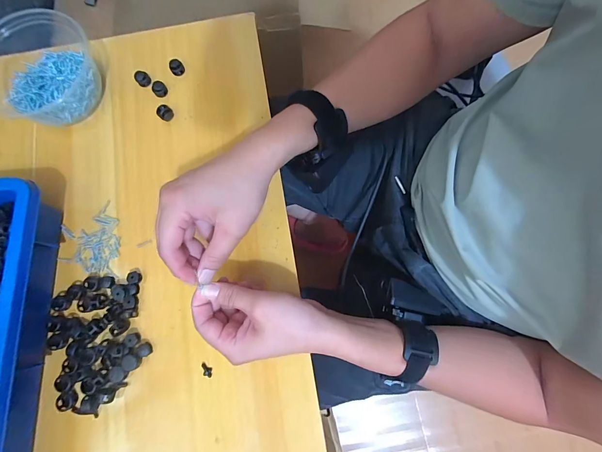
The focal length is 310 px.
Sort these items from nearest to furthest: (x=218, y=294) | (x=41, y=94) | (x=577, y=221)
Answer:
(x=577, y=221), (x=218, y=294), (x=41, y=94)

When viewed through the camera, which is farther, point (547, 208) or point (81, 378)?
point (81, 378)

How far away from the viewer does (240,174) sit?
0.253 m

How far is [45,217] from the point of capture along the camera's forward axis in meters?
0.345

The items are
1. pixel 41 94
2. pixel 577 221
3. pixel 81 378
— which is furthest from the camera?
pixel 41 94

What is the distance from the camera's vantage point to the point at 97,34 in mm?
1105

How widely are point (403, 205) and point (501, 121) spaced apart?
15.0 centimetres

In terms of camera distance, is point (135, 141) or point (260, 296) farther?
point (135, 141)

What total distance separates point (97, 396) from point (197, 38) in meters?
0.431

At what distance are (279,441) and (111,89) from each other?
0.458 meters

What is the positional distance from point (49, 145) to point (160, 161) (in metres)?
0.152

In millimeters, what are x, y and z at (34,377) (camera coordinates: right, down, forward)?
(-298, 169, 341)

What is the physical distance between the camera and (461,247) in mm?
305

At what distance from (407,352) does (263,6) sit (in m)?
0.725

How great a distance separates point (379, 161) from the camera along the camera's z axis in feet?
1.390

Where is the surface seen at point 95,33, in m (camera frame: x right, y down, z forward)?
(-0.746, -0.699, 1.111)

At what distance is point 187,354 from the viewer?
12.68 inches

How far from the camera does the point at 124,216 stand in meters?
0.359

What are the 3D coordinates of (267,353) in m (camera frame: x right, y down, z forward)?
(-0.029, 0.111, 0.266)

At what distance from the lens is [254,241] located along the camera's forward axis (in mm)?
343

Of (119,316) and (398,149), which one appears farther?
(398,149)

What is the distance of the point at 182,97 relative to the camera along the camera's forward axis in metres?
0.389

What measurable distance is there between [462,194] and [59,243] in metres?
0.446
